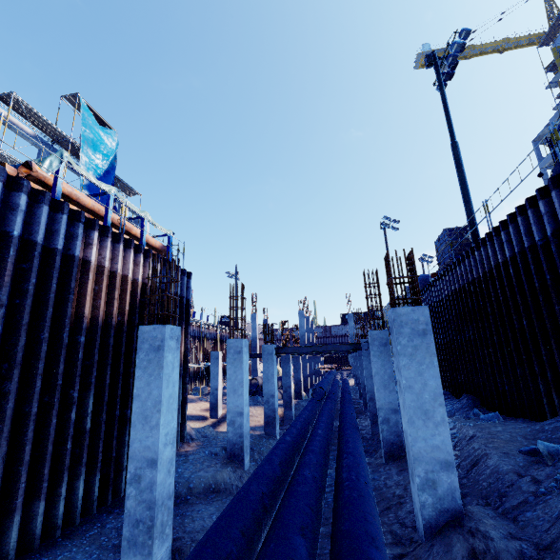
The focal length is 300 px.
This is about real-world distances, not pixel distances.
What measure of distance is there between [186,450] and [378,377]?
756 cm

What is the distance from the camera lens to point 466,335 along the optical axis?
13.5m

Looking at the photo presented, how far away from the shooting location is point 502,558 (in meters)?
3.78

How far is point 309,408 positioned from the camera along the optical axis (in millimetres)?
13007

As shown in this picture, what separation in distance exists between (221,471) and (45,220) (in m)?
8.13

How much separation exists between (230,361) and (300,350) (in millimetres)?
5606

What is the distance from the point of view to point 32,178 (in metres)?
7.84

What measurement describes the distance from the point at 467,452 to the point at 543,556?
11.6ft

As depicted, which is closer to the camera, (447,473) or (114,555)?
(447,473)

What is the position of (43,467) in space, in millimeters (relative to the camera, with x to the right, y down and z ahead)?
(-4939, 3917, 6508)

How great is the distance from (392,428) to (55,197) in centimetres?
1160

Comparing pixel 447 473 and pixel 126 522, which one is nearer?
pixel 447 473

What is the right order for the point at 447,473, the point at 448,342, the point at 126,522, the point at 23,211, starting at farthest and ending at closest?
the point at 448,342 → the point at 23,211 → the point at 126,522 → the point at 447,473

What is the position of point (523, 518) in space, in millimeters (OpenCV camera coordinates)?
(3616, 3541, 4500)

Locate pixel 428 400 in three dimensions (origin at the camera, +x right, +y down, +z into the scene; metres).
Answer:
(2.43, 1.97, 4.97)

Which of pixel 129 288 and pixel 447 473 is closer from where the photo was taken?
pixel 447 473

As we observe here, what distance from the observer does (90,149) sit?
23.2 meters

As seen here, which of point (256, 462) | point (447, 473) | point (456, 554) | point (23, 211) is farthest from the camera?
point (256, 462)

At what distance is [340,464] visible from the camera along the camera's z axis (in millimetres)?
6177

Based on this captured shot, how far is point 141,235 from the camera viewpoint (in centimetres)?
1170

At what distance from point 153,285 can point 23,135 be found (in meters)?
22.0

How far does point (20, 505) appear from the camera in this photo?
5.99 m

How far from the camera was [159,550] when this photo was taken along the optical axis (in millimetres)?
5414
